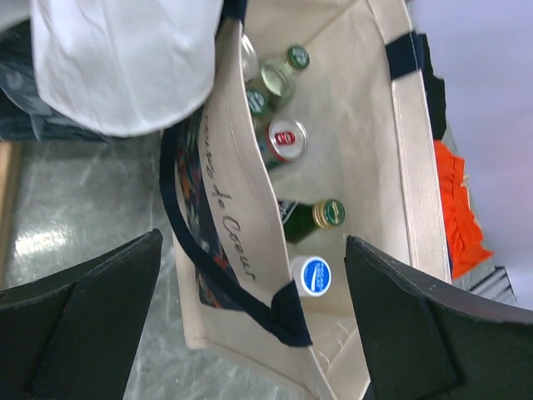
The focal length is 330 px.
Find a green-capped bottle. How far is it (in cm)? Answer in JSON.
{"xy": [302, 218], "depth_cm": 31.7}
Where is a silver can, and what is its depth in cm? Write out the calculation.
Location: (281, 141)
Edges: (274, 119), (290, 161)
Size in pixels = sqrt((290 - 274)^2 + (161 - 119)^2) = 45 px
True size: about 4.8 cm
Depth = focal length * true size / size in pixels = 330 * 4.8 / 45 = 35.2 cm
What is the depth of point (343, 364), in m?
0.21
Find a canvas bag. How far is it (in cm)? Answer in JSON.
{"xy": [358, 102], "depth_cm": 33.0}
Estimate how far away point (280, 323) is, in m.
0.18
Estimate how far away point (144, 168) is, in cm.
40.2
